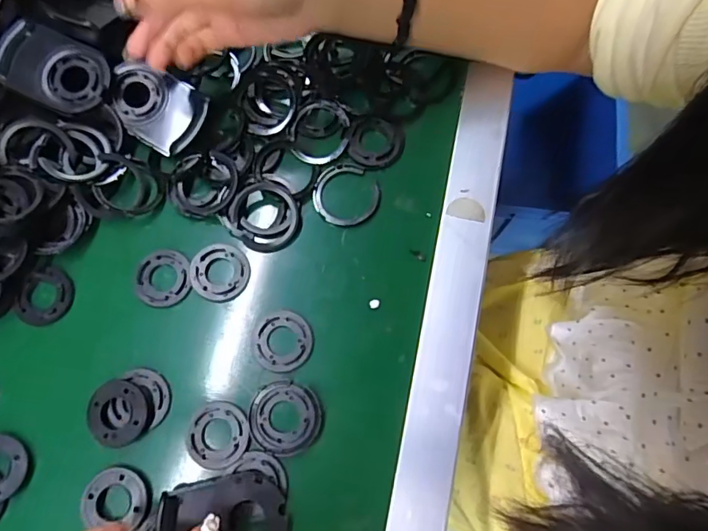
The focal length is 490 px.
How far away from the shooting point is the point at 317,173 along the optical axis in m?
0.39

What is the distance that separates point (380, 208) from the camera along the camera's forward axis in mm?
385

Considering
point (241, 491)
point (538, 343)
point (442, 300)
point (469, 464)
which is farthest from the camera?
point (538, 343)

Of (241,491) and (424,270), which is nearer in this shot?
(241,491)

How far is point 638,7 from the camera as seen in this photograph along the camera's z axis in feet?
1.11

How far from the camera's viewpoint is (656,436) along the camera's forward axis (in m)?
0.40

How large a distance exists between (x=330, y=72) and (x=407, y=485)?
1.063ft

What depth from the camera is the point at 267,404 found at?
34.5cm

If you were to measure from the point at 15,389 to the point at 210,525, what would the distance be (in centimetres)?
19.5

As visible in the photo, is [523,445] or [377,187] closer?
[377,187]

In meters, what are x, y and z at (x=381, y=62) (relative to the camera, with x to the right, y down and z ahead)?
(0.023, -0.167, 0.406)

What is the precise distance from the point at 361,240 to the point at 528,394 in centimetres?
25.4

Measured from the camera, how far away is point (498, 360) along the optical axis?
1.707ft

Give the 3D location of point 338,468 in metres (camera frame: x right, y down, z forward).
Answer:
(-0.011, 0.138, 0.336)

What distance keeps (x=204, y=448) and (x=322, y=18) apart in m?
0.30

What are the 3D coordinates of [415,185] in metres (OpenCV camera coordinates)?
(0.049, -0.064, 0.392)

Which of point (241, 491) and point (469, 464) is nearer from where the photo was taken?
point (241, 491)

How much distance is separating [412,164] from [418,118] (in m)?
0.04

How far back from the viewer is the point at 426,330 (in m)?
0.36

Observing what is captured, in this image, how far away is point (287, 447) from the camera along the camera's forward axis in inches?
13.28

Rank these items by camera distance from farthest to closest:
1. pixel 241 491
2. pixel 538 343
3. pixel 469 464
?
pixel 538 343, pixel 469 464, pixel 241 491

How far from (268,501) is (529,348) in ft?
1.06

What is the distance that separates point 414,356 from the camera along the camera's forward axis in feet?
1.17
